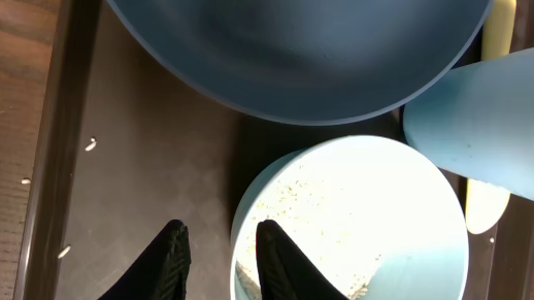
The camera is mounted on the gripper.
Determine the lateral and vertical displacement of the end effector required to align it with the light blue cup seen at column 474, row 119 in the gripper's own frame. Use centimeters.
Right: 11.7 centimeters; up: 0.6 centimeters.
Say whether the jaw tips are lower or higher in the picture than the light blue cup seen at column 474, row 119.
Lower.
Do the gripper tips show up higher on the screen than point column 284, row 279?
Yes.
